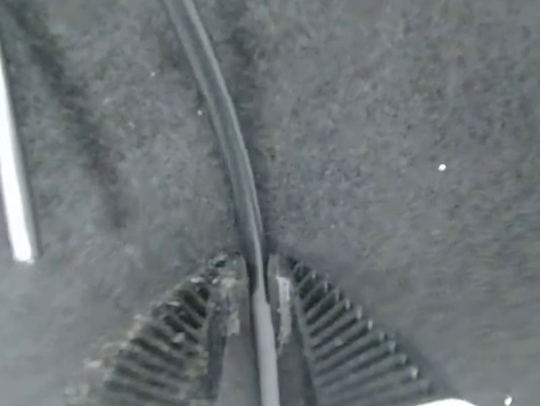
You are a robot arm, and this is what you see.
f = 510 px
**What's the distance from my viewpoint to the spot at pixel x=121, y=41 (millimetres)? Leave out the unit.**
96

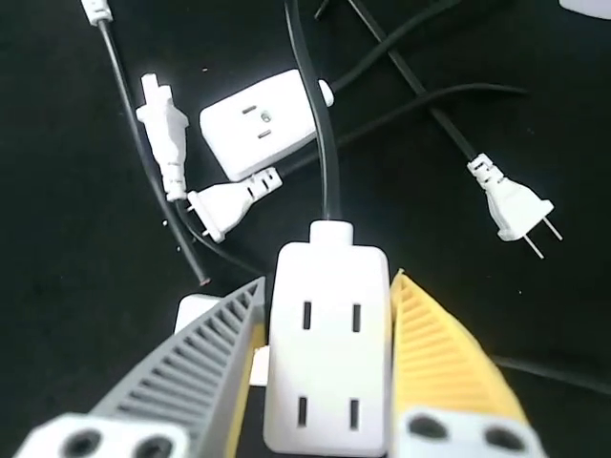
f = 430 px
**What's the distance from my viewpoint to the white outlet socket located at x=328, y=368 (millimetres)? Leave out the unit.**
110

